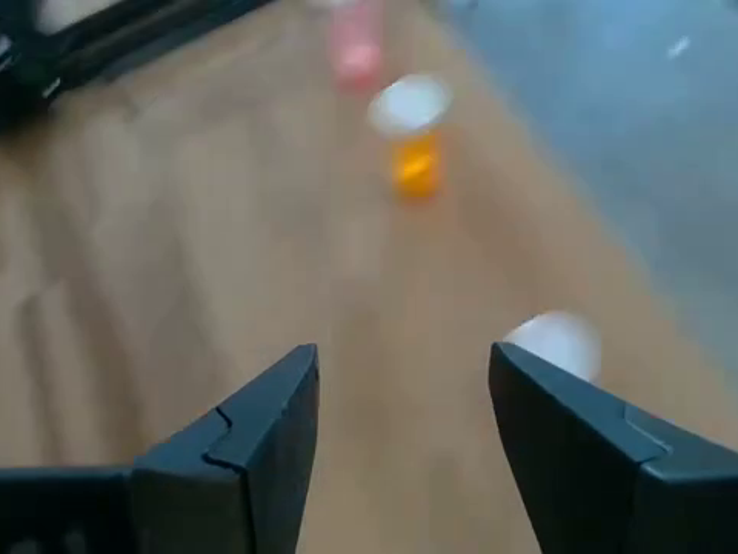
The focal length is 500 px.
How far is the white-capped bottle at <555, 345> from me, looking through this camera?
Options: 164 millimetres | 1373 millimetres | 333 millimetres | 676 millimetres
164 millimetres
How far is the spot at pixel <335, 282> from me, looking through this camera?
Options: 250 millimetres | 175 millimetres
250 millimetres
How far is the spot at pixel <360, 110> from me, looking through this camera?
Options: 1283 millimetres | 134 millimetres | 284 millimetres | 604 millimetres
284 millimetres
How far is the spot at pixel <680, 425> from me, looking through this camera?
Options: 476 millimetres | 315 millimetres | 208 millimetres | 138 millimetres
208 millimetres
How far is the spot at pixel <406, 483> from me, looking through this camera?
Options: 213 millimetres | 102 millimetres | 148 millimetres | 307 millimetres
213 millimetres
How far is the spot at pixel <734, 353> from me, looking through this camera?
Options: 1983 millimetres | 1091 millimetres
1091 millimetres
